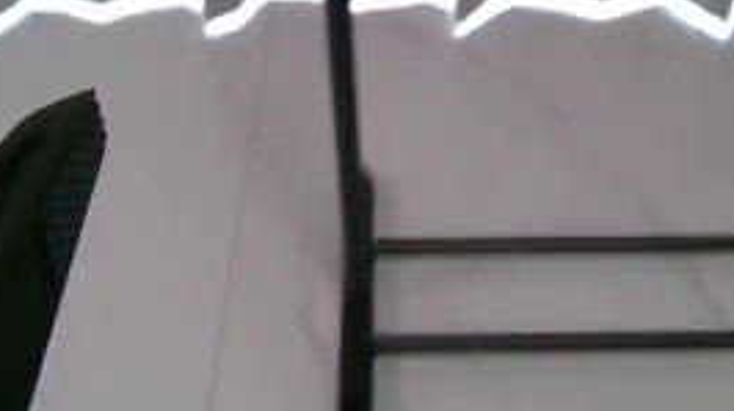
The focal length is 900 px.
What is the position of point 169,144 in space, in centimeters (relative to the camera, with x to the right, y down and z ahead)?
(-27.3, -8.7, 124.2)

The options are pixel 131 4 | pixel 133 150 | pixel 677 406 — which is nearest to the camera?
pixel 677 406

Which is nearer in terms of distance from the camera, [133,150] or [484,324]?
[484,324]

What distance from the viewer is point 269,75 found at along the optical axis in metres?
1.354

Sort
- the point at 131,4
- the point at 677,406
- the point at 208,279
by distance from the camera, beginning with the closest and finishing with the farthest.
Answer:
the point at 677,406, the point at 208,279, the point at 131,4

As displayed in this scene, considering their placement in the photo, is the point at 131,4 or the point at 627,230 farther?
the point at 131,4

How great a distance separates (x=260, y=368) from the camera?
97.6cm

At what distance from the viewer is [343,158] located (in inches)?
33.96

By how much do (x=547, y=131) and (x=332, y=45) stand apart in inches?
21.96

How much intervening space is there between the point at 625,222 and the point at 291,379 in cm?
46.5

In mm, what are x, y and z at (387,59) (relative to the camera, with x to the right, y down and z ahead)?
(34, -230, 1378)

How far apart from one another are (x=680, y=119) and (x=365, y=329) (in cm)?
59.6

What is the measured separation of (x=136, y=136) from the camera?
49.51 inches

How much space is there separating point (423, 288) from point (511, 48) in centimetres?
51.2

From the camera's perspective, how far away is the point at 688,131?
1.245 m

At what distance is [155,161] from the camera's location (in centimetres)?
121.9

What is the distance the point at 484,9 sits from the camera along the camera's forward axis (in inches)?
56.87

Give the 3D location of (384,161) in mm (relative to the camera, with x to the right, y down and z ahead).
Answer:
(26, -62, 1209)

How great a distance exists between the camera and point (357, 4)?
1.462m

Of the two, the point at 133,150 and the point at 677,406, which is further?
the point at 133,150

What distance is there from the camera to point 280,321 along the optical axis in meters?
1.020

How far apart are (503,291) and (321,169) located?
0.988 feet

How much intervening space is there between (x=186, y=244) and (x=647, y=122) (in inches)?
26.02
